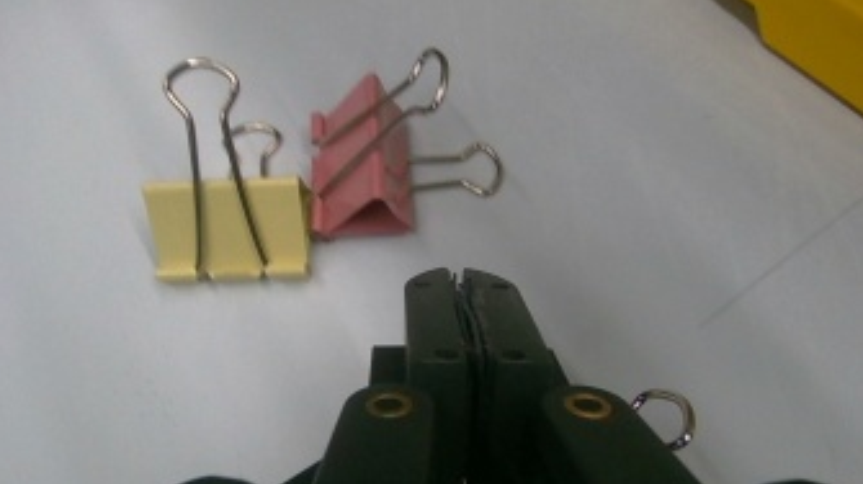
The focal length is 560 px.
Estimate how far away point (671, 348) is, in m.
0.15
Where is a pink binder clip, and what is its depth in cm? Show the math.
Location: (361, 135)
Opposite edges: (379, 81), (379, 232)
Apparent span = 232 - 81 = 151 px
Actual span ≈ 4.4 cm
Distance = focal length × actual span / apparent span = 560 × 4.4 / 151 = 16.3 cm
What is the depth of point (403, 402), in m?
0.07
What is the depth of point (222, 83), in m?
0.18
